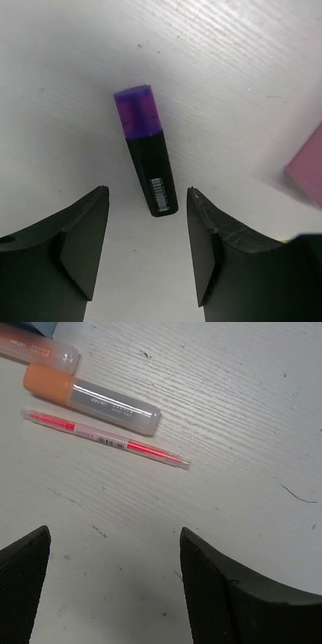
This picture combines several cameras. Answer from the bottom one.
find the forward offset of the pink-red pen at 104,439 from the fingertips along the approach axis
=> 4.6 inches
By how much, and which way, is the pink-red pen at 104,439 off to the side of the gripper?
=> left 0.5 inches
